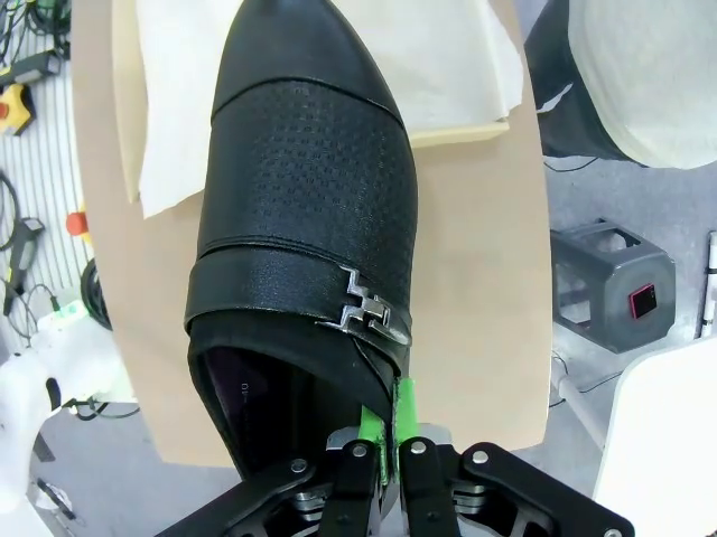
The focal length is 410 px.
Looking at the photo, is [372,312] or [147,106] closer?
[372,312]

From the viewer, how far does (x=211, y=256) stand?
0.400 ft

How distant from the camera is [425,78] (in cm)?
36.8

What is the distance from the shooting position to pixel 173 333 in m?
0.510

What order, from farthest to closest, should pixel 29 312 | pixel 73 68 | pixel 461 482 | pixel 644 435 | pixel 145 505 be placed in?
pixel 145 505 → pixel 29 312 → pixel 644 435 → pixel 73 68 → pixel 461 482

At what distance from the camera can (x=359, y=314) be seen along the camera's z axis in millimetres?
121

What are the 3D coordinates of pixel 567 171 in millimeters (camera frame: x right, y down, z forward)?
(706, -361, 1208)

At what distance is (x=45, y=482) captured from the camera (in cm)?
191.2

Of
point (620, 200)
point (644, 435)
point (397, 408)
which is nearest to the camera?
point (397, 408)

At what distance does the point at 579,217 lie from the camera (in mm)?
1240

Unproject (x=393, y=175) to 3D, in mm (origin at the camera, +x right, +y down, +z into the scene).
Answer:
(13, -38, 144)

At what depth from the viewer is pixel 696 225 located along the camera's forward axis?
119.1cm

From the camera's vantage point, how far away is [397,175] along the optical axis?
14.6 cm

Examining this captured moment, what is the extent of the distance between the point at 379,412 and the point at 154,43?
0.485 metres

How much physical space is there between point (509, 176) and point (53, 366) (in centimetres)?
70.2

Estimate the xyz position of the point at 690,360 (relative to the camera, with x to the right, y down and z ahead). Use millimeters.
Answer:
(475, 117, 430)

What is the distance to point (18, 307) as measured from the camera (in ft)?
2.169

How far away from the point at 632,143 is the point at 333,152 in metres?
0.482

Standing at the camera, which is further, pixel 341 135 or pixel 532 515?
pixel 341 135

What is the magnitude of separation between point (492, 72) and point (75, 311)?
2.456ft

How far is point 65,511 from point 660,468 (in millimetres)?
3241

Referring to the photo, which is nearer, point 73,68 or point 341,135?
point 341,135

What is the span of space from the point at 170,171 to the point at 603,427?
87.6 centimetres
